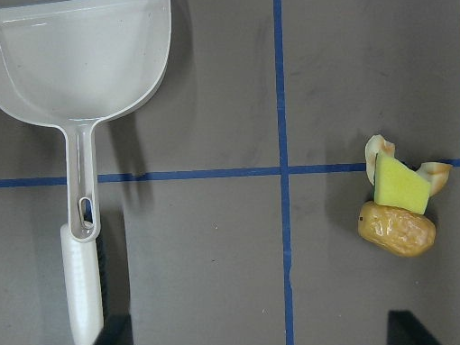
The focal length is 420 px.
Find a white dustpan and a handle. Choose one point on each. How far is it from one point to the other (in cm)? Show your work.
White dustpan: pixel (72, 65), depth ≈ 51.6 cm
Handle: pixel (82, 170), depth ≈ 44.5 cm
Offset in the image plane ≈ 13.5 cm
Depth offset = 51.6 - 44.5 = 7.1 cm
Straight-line distance = √(offset in the image plane² + depth offset²) = √(13.5² + 7.1²) = 15.3 cm
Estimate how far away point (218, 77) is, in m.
0.52
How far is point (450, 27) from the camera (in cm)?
52.0
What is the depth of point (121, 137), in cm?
52.1
